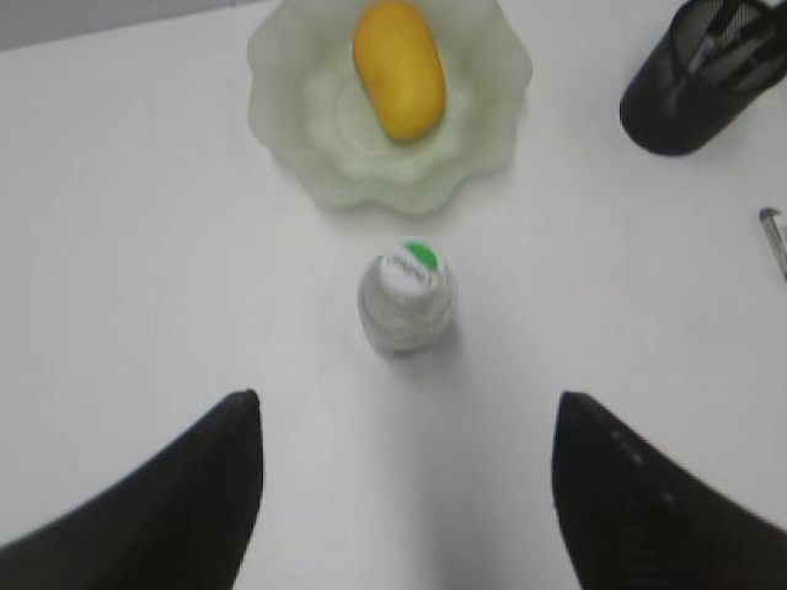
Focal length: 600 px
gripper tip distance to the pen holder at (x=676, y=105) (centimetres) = 38.9
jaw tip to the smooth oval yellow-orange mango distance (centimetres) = 37.9
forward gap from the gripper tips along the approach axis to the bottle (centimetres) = 17.0
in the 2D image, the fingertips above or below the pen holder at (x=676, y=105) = below
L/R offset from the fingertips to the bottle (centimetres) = 0.4 right
